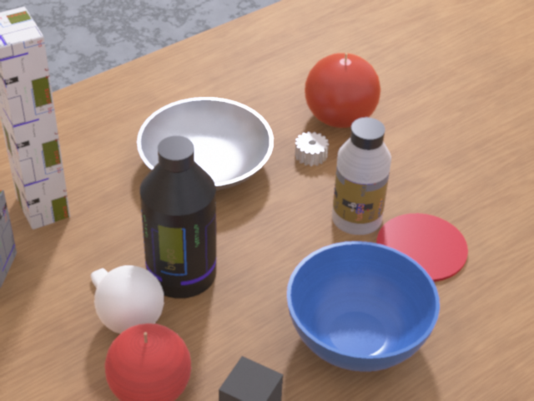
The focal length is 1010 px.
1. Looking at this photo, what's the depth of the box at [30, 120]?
87.0 cm
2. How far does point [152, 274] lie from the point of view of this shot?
85.7 cm
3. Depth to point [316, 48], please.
117.9 cm
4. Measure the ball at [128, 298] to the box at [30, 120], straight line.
17.9 cm
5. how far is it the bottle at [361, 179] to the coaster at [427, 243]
9.7 cm
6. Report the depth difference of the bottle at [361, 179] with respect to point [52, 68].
-130.7 cm
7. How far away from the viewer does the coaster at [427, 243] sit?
95.1 cm
